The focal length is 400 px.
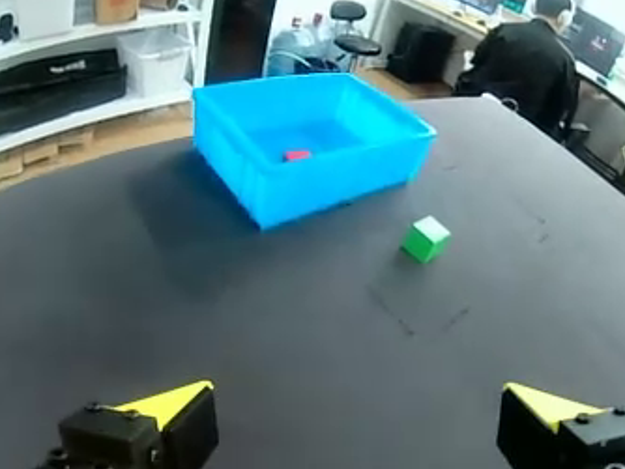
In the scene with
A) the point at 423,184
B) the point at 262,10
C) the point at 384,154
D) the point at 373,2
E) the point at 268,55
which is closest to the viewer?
the point at 384,154

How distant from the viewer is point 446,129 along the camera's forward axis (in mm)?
614

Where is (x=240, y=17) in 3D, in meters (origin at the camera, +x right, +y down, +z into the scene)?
(-0.393, -1.105, 1.778)

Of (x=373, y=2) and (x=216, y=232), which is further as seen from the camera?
(x=373, y=2)

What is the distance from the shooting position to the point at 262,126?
46.9cm

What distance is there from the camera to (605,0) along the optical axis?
2.02 meters

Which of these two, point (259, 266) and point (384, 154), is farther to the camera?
point (384, 154)

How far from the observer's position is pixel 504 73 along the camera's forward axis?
1.62 m

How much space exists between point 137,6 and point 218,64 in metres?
0.67

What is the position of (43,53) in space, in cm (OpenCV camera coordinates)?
(-132.4, -87.2, 143.0)

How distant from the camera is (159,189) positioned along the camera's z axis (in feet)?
1.23

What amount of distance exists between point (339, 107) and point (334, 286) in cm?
29.9

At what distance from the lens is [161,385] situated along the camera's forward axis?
0.23m

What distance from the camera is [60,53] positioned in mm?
1491

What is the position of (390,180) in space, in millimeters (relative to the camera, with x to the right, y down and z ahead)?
(87, -62, 439)

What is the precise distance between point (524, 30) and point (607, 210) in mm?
1428

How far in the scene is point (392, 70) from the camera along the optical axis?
9.297ft

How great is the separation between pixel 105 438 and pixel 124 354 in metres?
0.20

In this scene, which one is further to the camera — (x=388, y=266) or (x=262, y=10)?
(x=262, y=10)

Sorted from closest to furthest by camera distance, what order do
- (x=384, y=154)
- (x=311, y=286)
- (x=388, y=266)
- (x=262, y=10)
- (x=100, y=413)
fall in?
1. (x=100, y=413)
2. (x=311, y=286)
3. (x=388, y=266)
4. (x=384, y=154)
5. (x=262, y=10)

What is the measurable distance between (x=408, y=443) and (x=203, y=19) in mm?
1835

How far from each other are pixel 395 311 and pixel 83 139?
1.72 m

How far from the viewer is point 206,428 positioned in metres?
0.10
